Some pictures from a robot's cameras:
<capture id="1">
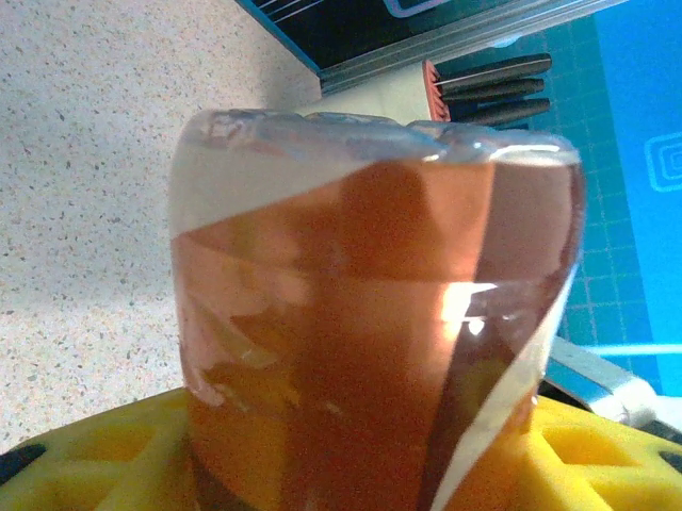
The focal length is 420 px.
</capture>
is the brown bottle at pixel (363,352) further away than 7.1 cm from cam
No.
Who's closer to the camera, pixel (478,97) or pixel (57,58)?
Comparing how far pixel (478,97) and pixel (57,58) are from the camera, the nearer is pixel (57,58).
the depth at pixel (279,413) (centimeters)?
From the lens, pixel (279,413) is about 5.3 cm away.
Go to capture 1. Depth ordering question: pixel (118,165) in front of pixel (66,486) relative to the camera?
No.
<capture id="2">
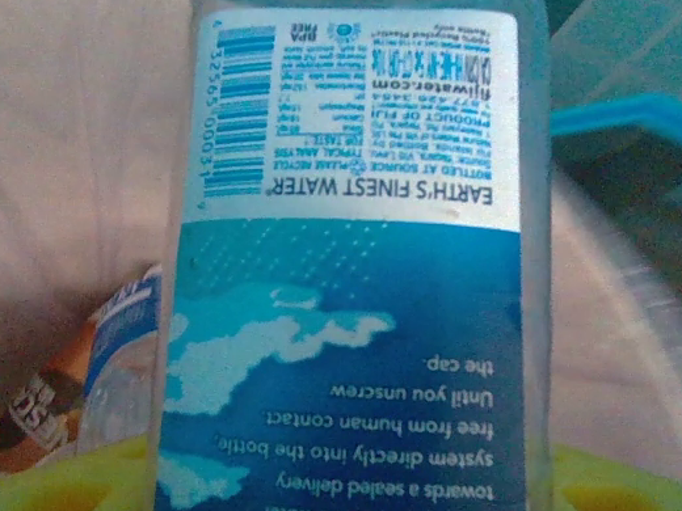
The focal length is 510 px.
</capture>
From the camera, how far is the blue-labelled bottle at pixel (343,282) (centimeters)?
In this image, the depth of the blue-labelled bottle at pixel (343,282) is roughly 5.4 cm.
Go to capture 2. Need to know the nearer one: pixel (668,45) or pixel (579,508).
Between pixel (668,45) and pixel (579,508), the one closer to the camera is pixel (579,508).
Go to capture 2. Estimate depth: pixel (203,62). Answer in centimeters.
Seen from the camera, pixel (203,62) lies at a depth of 6.2 cm.
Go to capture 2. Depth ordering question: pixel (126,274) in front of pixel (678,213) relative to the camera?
Yes.
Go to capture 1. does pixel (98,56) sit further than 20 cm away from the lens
Yes.
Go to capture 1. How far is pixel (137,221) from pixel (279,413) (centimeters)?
Between pixel (137,221) and pixel (279,413), the distance is 30.2 cm.
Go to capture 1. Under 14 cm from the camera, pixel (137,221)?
No.
